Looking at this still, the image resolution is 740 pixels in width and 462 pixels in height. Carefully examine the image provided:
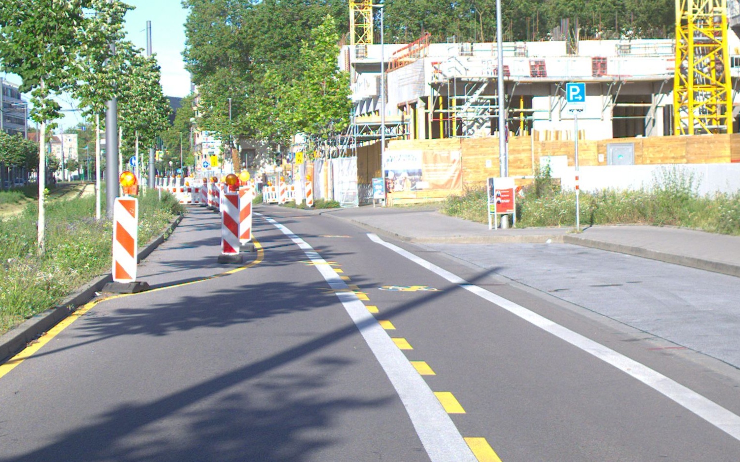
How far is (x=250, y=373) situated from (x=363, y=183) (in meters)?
63.8

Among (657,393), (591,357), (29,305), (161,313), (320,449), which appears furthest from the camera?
(161,313)

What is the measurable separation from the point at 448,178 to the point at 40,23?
45.5 m

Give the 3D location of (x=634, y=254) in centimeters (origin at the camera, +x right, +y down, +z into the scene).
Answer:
(466, 41, 2973)

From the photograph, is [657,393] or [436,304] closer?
[657,393]

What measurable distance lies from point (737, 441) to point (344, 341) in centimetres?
597

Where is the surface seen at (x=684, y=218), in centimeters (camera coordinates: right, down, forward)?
(695, -27, 3730)

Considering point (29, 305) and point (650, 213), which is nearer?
point (29, 305)

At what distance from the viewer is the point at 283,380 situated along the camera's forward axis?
12.3 meters

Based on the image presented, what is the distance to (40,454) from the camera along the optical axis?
9.12 m

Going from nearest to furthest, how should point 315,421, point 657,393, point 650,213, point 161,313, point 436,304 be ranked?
point 315,421, point 657,393, point 161,313, point 436,304, point 650,213

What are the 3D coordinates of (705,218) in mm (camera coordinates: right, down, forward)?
(7223, -261, 36334)

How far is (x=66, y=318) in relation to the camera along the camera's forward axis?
1687cm

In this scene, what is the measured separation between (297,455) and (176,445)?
2.63 ft

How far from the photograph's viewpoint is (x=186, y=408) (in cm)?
1083

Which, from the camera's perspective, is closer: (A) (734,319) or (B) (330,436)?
(B) (330,436)

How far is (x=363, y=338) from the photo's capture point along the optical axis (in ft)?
51.2

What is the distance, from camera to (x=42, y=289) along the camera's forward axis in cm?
1673

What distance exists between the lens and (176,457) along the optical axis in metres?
8.98

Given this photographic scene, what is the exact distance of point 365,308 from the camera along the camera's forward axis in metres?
19.1

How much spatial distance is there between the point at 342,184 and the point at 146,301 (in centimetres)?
5865

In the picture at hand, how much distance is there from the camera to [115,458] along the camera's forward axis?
352 inches

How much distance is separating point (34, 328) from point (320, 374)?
3.51 metres
